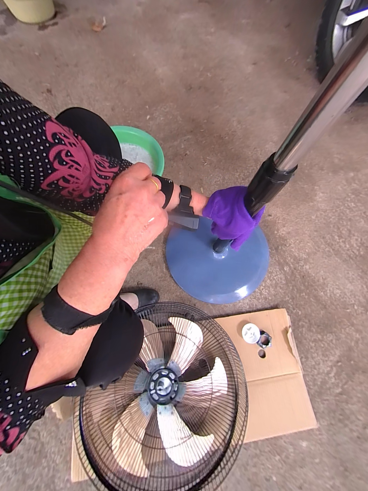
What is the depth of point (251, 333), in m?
0.597
